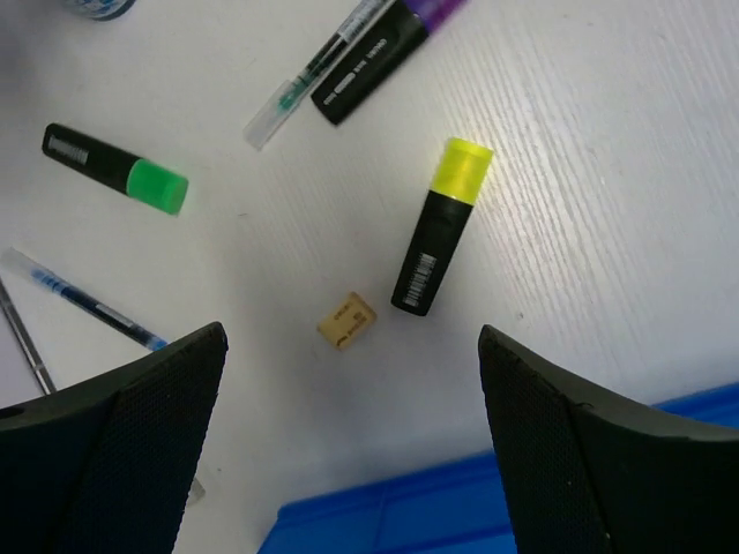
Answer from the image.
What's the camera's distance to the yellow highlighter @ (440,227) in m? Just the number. 0.261
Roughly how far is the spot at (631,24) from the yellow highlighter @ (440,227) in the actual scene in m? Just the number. 0.147
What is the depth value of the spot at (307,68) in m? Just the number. 0.271
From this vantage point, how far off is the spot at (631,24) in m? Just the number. 0.240
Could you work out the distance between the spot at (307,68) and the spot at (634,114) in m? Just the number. 0.188
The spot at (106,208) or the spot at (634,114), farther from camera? spot at (106,208)
